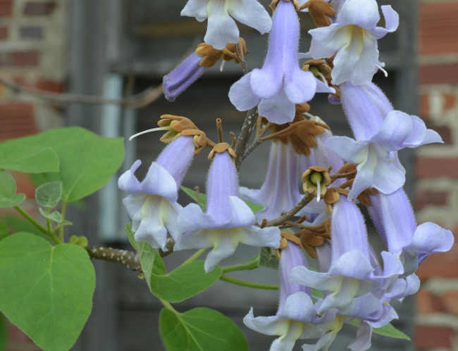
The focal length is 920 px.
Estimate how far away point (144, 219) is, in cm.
40.7
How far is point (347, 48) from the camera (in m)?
0.41
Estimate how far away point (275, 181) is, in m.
0.50
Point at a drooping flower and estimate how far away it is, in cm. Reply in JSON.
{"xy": [223, 217], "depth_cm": 40.3}
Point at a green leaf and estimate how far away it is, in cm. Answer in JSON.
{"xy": [82, 160], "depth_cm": 54.1}
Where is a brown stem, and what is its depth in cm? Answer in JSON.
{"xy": [291, 212], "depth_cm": 44.0}
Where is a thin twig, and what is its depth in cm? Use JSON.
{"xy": [244, 136], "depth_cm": 45.0}
